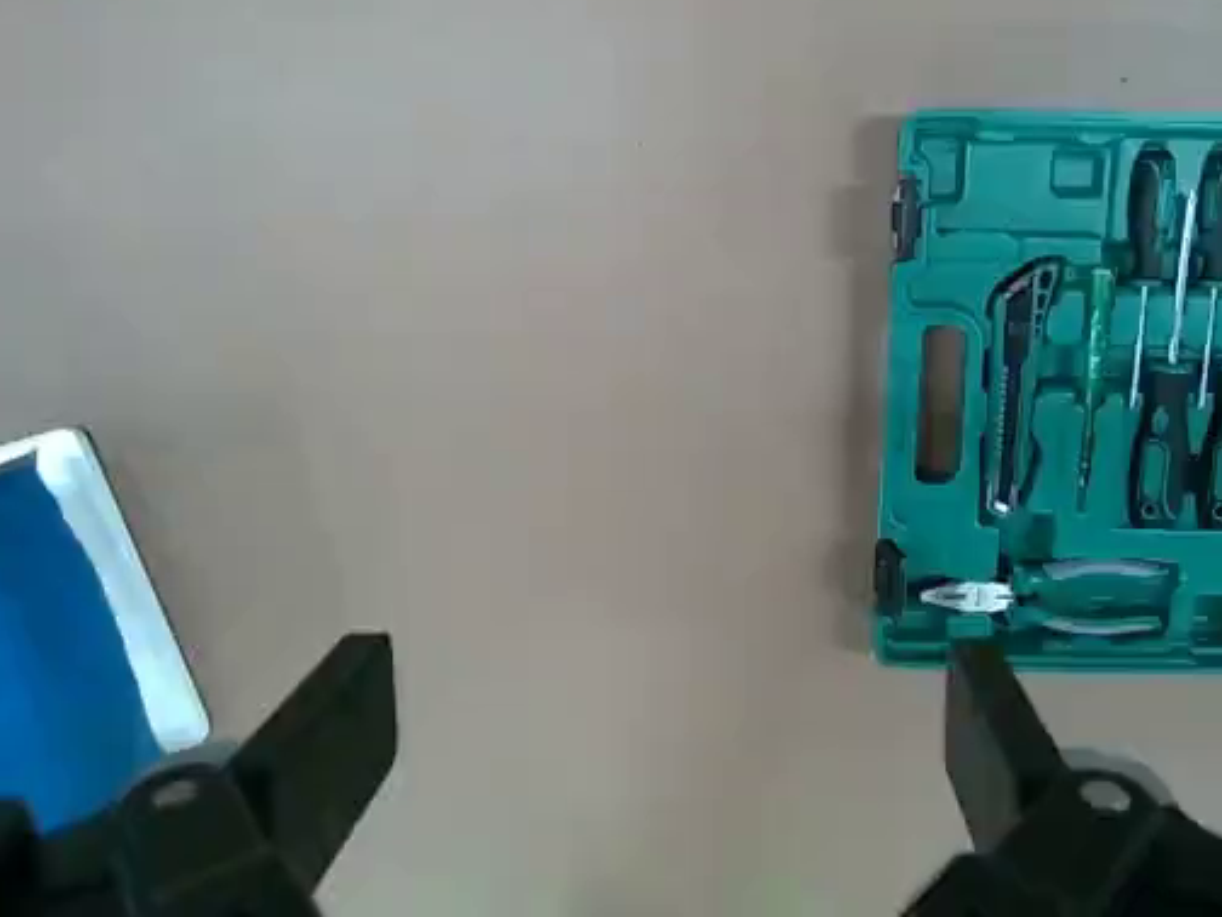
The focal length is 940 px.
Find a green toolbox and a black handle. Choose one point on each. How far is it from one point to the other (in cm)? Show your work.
Green toolbox: pixel (1194, 382), depth ~ 57.9 cm
Black handle: pixel (1162, 450), depth ~ 58.8 cm
Difference in the image plane ~ 4.6 cm
Depth difference = 58.8 - 57.9 = 0.9 cm
Distance = sqrt(difference in the image plane**2 + depth difference**2) = sqrt(4.6**2 + 0.9**2) = 4.7 cm
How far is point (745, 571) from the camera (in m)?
0.632
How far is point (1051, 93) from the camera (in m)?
0.570
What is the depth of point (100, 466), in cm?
62.3
